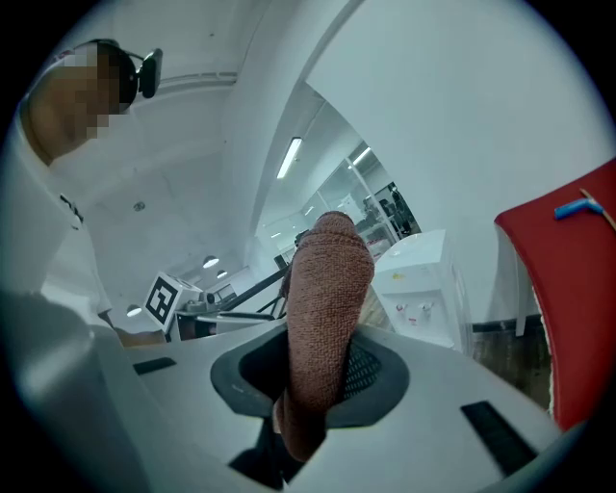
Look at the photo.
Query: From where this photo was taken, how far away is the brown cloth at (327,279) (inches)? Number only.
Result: 3.0
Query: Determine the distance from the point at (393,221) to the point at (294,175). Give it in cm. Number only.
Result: 278.7
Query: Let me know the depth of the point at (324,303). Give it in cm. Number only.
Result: 7.4
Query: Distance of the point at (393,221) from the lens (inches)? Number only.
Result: 121.2
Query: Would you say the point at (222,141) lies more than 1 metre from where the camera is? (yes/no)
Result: yes
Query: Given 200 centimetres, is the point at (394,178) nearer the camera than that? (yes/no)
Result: yes
